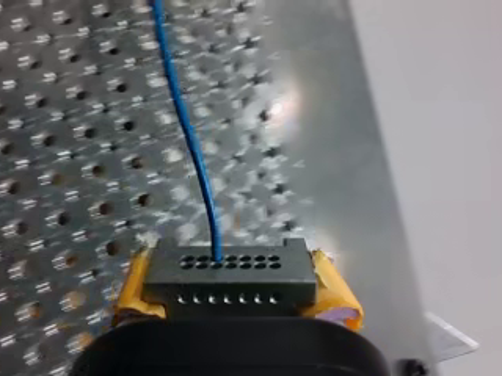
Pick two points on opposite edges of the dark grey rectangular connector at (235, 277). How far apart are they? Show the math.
Real span ~ 4.1 cm
Edges: (146, 279), (314, 277)
Span in pixels = sqrt((314 - 146)**2 + (279 - 277)**2) = 168 px
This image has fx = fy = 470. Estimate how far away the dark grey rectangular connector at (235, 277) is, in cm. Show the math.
Distance from the camera = focal length * real span / span in pixels = 470 * 4.1 / 168 = 11.5 cm
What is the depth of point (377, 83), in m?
0.266
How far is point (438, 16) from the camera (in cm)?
27.5
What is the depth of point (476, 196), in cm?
27.0
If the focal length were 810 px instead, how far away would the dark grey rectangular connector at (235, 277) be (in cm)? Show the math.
Distance from the camera = focal length * real span / span in pixels = 810 * 4.1 / 168 = 19.8 cm
